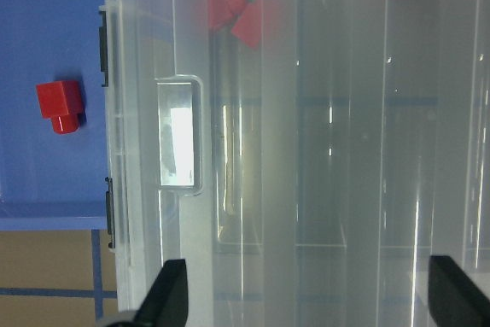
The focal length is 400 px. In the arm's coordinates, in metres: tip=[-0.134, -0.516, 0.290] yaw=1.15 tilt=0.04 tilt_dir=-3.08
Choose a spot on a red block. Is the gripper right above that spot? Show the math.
Red block: at (61, 102)
Spot straight below the gripper: (292, 155)
Offset right in the picture: about -0.246 m
Offset up in the picture: about 0.064 m
Picture right, in the arm's axes = (cos(yaw), sin(yaw)) = (cos(1.15), sin(1.15)) = (0.408, 0.913)
Picture up, in the arm's axes = (-sin(yaw), cos(yaw)) = (-0.913, 0.408)
Move = offset right * picture right + offset up * picture up = -0.246 * (0.408, 0.913) + 0.064 * (-0.913, 0.408) = (-0.159, -0.198) m
Goal = tip + move = (-0.134, -0.516) + (-0.159, -0.198) = (-0.293, -0.714) m
Length of the move = sqrt((-0.159)^2 + (-0.198)^2) = 0.254 m
Lined up (within 0.02 m)? 0.254 >= 0.02, so no
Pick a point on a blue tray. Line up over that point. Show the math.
Blue tray: at (53, 172)
Spot straight below the gripper: (292, 155)
Offset right in the picture: about -0.277 m
Offset up in the picture: about -0.017 m
Picture right, in the arm's axes = (cos(yaw), sin(yaw)) = (cos(1.15), sin(1.15)) = (0.408, 0.913)
Picture up, in the arm's axes = (-sin(yaw), cos(yaw)) = (-0.913, 0.408)
Move = offset right * picture right + offset up * picture up = -0.277 * (0.408, 0.913) + (-0.017) * (-0.913, 0.408) = (-0.097, -0.260) m
Goal = tip + move = (-0.134, -0.516) + (-0.097, -0.260) = (-0.231, -0.776) m
Length of the move = sqrt((-0.097)^2 + (-0.260)^2) = 0.278 m
Already lined up (within 0.02 m)? 0.278 >= 0.02, so no
